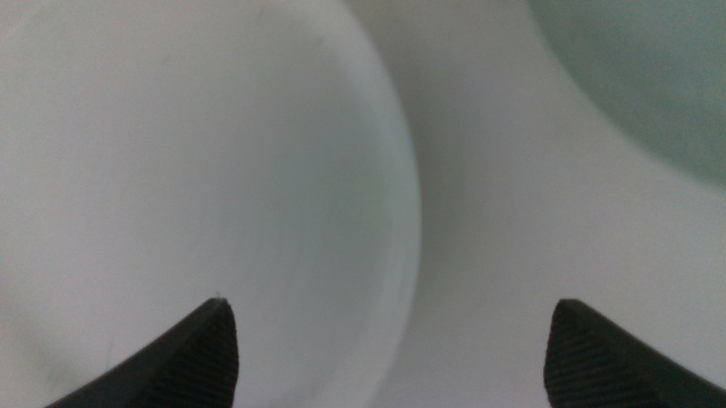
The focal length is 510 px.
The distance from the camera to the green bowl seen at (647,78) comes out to 16.2 cm.
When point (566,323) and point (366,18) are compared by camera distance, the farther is point (366,18).
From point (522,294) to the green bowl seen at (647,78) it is 8.0 cm.
